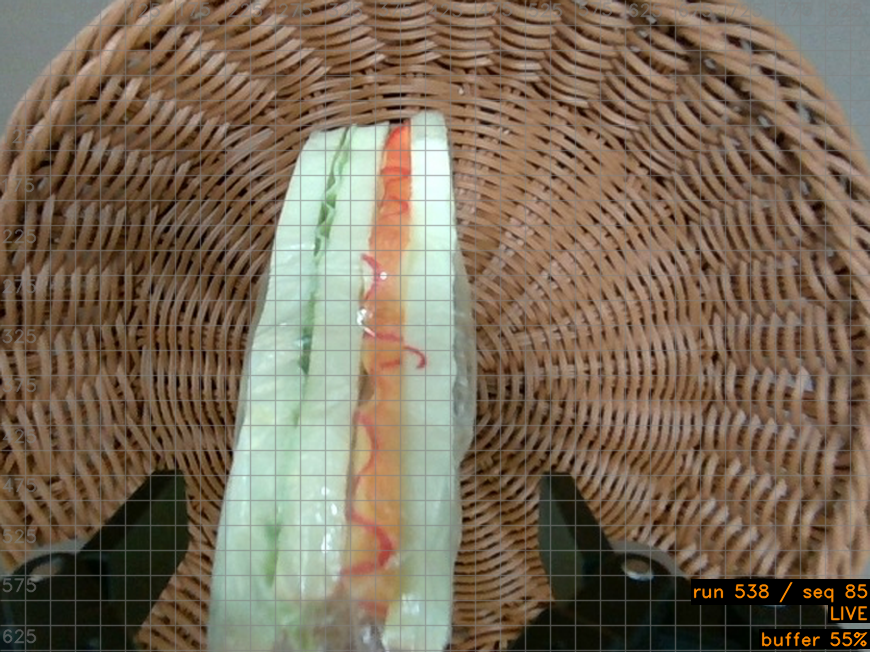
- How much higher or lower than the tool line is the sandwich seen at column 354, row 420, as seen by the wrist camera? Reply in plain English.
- 1.2 in up relative to the gripper axis.
